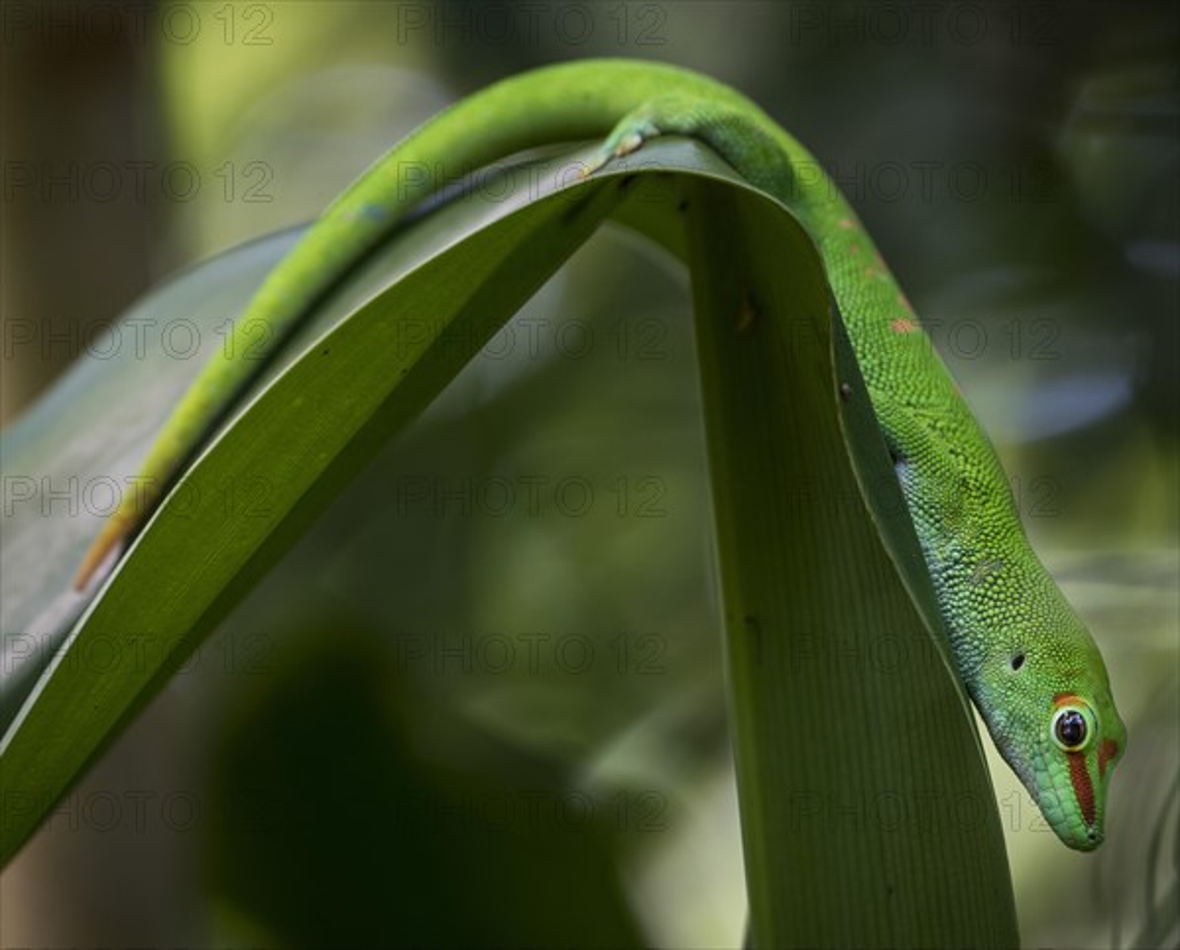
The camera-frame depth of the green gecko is 12 in.
